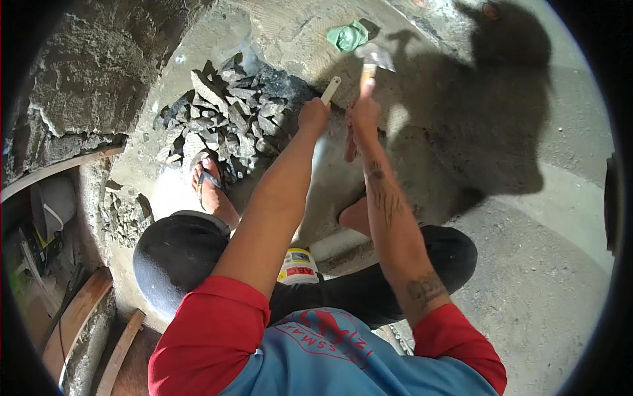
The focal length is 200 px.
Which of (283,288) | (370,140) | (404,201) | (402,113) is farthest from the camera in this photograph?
(402,113)

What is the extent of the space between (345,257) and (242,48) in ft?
2.810

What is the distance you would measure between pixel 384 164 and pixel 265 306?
1.003 feet

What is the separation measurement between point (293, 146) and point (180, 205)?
1.605 ft

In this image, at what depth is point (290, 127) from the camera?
60.1cm

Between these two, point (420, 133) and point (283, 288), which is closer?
point (283, 288)

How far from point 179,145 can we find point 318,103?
46.6 cm

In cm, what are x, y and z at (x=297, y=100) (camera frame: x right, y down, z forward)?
(-3.7, -32.4, 57.0)

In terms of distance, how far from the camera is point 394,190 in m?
0.335

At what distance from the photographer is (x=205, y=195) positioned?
53.1 cm

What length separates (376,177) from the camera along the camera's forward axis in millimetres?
353

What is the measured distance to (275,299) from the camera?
0.406m

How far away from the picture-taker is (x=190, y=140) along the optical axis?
51.9 cm

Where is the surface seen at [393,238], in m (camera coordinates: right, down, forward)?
(0.138, 0.056, 0.312)

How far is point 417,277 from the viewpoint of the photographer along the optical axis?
0.258 metres

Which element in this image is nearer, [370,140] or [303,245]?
[370,140]

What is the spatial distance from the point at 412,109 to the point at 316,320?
28.15 inches

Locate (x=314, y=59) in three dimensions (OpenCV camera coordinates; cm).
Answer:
(1.5, -44.2, 50.3)

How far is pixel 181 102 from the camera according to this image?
1.551 feet

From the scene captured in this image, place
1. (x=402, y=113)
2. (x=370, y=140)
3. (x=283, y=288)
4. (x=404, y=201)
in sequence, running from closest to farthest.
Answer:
(x=404, y=201)
(x=370, y=140)
(x=283, y=288)
(x=402, y=113)

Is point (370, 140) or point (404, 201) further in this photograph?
point (370, 140)

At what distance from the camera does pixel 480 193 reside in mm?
719

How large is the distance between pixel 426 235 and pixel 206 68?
0.754 meters
